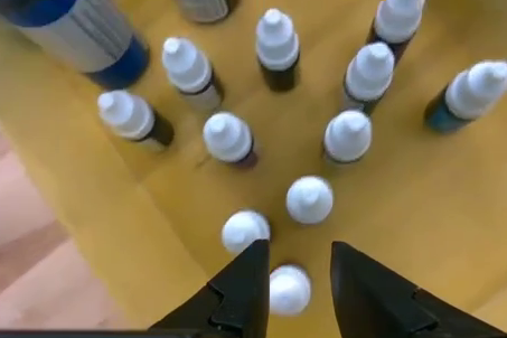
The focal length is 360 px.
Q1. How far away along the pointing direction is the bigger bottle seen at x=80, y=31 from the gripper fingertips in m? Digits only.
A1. 0.052

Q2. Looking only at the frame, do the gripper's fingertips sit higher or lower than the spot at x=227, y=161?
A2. lower

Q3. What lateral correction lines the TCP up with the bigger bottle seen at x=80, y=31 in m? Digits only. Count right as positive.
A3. -0.083

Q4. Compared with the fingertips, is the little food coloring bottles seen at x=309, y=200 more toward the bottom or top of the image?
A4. top

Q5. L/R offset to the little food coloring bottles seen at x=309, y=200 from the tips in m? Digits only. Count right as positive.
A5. +0.003

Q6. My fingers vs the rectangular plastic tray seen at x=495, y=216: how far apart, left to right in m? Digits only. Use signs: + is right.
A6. +0.090

